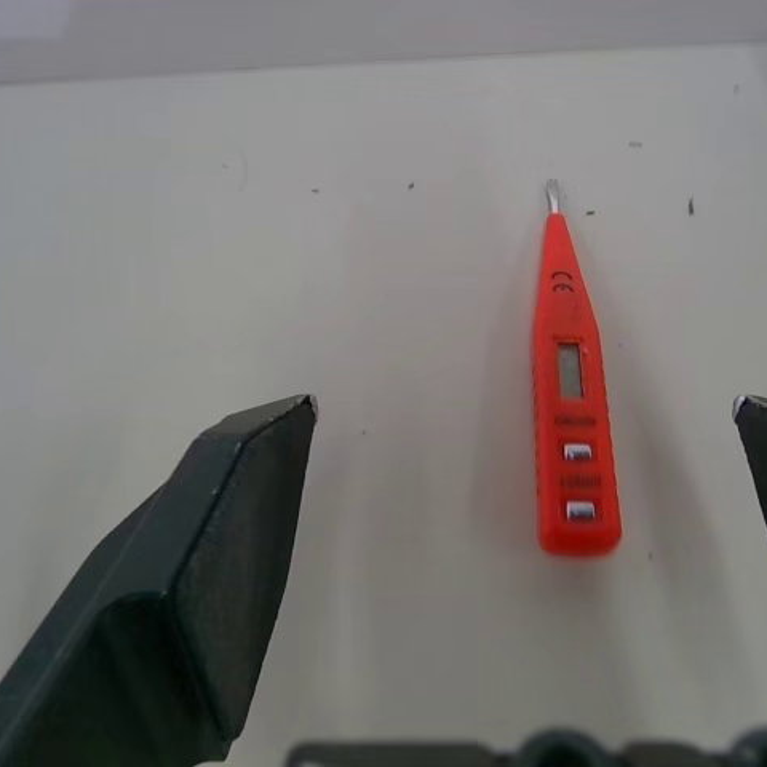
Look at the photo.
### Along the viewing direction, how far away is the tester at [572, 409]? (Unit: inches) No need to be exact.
Estimated at 6 inches.

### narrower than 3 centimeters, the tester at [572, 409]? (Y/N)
Y

